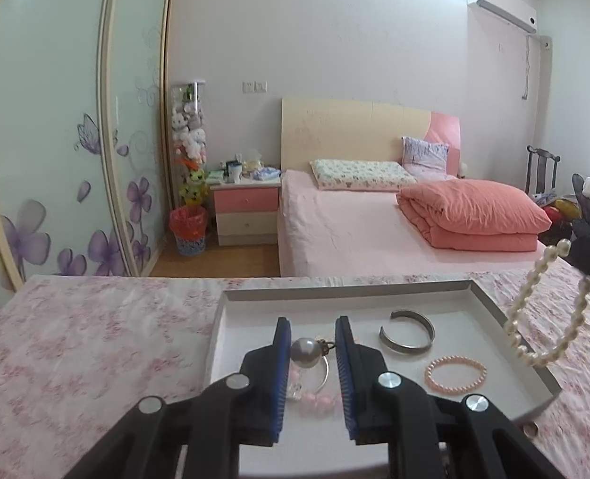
Question: Camera distance of pixel (132, 151) (feet)? Leave out the unit.
Answer: 4.8

Question: Camera distance of pixel (182, 155) (feet)? Leave out the unit.
Answer: 6.2

Question: Camera distance of pixel (292, 250) (feet)? Leave out the unit.
Answer: 3.9

Question: Camera distance of pixel (431, 247) (feet)? Leave out the unit.
Answer: 3.8

Question: Camera distance of pixel (439, 146) (feet)? Leave out the unit.
Answer: 6.6

